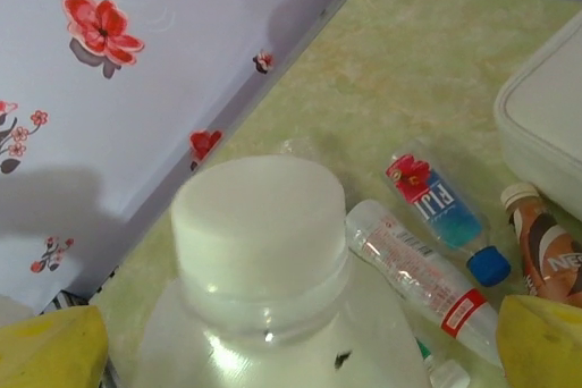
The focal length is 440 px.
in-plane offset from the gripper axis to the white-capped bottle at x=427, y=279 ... Right: 12 centimetres / down: 19 centimetres.
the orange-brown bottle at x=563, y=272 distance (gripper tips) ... 32 centimetres.
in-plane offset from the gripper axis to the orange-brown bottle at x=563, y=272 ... Right: 20 centimetres / down: 15 centimetres.
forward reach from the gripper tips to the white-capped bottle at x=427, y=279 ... 23 centimetres.
